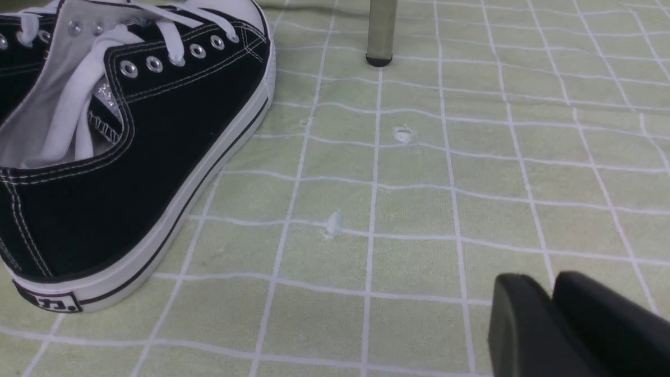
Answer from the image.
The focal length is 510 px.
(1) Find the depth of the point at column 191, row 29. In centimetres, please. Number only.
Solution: 31.0
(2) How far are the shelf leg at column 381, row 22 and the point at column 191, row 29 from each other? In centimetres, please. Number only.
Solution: 15.3
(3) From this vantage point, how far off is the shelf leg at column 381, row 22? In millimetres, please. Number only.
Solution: 395
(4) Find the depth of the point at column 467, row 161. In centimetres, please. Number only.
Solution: 33.7
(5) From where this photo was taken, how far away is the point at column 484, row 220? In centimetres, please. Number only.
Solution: 29.9
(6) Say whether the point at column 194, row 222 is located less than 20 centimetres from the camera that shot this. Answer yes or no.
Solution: no
